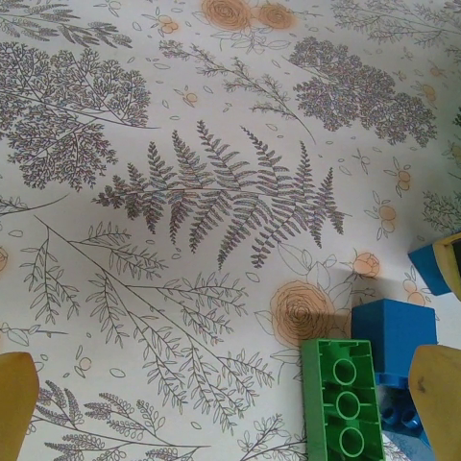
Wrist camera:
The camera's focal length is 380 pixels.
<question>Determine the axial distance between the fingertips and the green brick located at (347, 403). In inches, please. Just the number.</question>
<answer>2.5</answer>
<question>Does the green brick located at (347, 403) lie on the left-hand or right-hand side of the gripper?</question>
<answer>right</answer>
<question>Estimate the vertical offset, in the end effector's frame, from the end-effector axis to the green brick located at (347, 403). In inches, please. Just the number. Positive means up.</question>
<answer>-3.6</answer>
